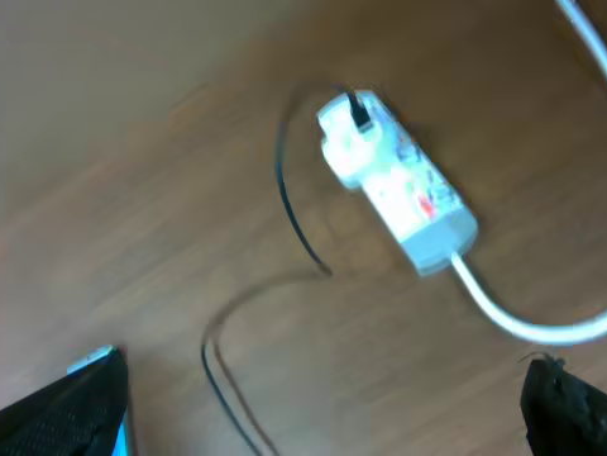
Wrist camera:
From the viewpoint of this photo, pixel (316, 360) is 36.5 centimeters away.
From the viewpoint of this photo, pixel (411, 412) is 31.8 centimeters away.
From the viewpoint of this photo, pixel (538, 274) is 32.1 centimeters away.
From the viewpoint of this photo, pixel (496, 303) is 32.5 centimeters away.
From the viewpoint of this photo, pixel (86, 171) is 61.3 centimeters away.
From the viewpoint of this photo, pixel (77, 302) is 51.0 centimeters away.
